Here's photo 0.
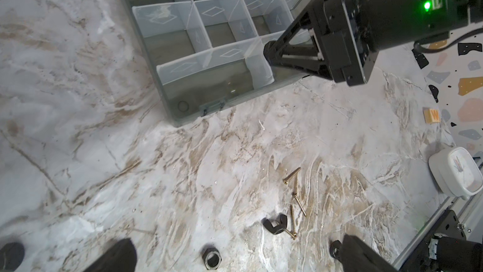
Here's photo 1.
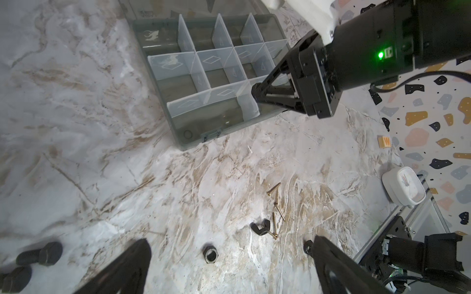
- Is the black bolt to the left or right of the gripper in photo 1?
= left
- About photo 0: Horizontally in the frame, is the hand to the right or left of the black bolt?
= right
